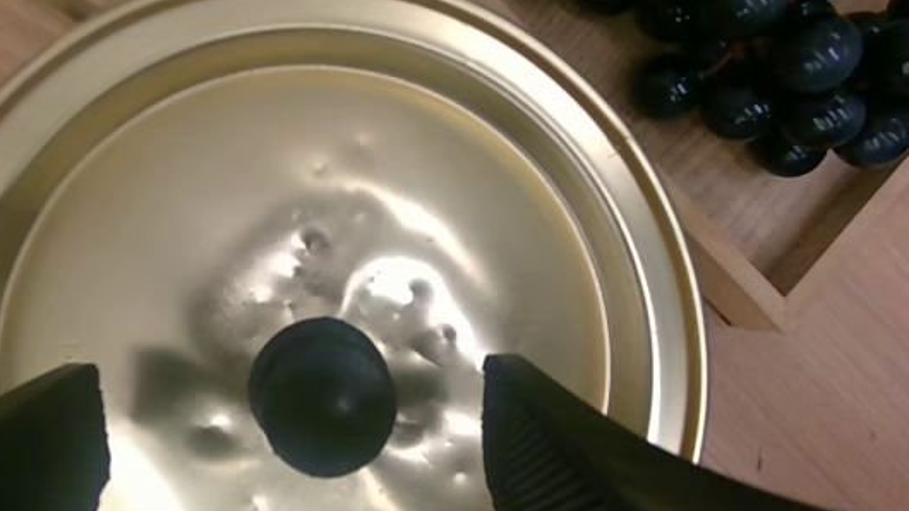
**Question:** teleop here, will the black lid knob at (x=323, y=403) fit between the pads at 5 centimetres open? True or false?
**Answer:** True.

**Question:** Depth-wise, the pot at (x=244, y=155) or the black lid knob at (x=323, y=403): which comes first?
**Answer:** I'd say the black lid knob.

